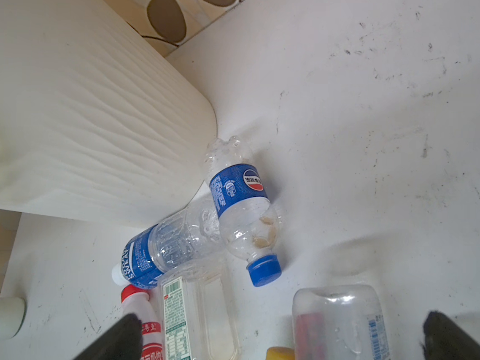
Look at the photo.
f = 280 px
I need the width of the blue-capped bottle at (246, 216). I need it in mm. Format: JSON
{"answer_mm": 54}
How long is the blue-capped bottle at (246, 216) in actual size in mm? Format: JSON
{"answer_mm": 158}
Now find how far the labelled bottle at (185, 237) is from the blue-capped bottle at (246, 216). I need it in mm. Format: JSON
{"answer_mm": 74}
